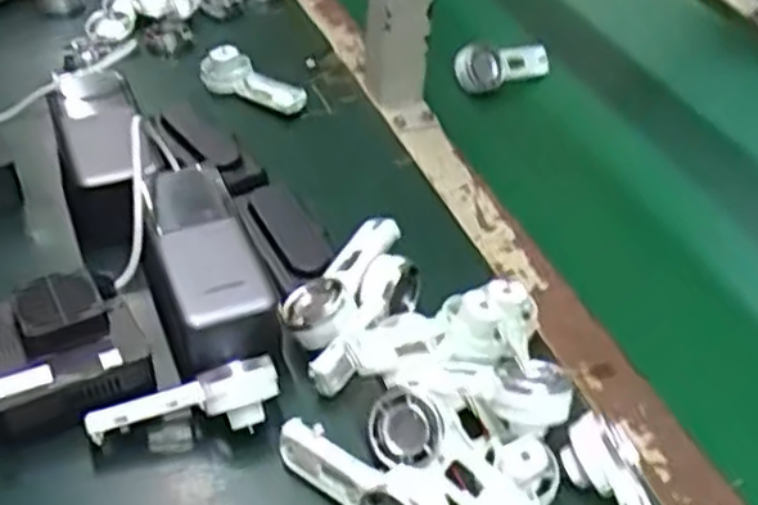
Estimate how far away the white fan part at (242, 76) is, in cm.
67.3
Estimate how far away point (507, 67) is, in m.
0.731
